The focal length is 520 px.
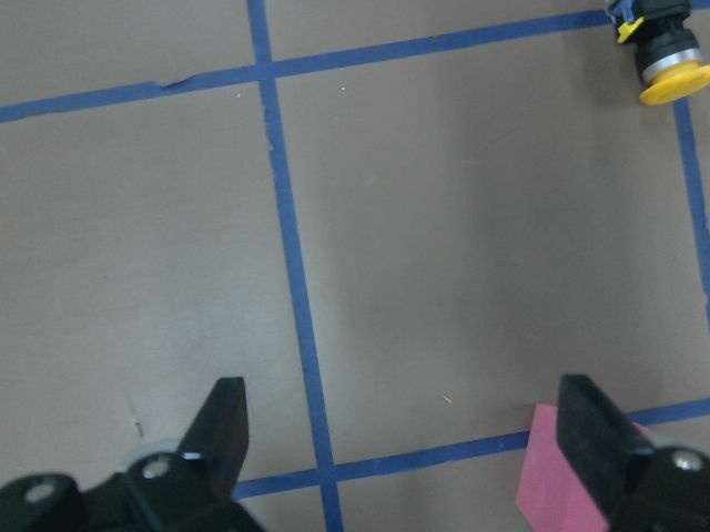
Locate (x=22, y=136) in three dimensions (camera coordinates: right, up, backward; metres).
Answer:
(-0.199, 0.074, -0.301)

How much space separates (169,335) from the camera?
0.988ft

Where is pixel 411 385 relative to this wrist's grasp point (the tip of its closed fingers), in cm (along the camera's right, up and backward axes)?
(1.6, -3.2, -14.4)

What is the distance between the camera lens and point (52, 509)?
0.293 ft

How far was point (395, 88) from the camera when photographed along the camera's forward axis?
1.002ft

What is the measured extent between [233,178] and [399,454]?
0.188 m

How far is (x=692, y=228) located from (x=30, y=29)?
40.8 cm

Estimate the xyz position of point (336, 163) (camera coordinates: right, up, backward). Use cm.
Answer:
(-1.6, 5.9, -30.4)

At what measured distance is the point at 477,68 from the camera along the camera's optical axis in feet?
1.005

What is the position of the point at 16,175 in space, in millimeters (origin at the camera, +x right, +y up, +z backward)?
(-202, 52, -301)

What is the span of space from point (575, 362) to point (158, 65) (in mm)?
300

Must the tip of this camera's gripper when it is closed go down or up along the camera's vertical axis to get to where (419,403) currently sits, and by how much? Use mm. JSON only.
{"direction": "down", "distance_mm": 43}

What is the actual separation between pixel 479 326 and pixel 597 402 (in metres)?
0.179

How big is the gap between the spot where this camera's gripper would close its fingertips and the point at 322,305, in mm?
149

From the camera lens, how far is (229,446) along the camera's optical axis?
0.128 metres

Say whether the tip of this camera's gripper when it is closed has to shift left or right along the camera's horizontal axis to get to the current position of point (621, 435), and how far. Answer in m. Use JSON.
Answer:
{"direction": "right", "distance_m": 0.044}

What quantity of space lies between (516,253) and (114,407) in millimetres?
250

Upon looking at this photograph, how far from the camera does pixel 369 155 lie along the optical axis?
0.999ft

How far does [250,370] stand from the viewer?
30.2 cm

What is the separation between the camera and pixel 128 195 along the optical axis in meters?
0.302

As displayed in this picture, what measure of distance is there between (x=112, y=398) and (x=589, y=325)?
0.924ft

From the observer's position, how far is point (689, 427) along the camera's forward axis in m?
0.305
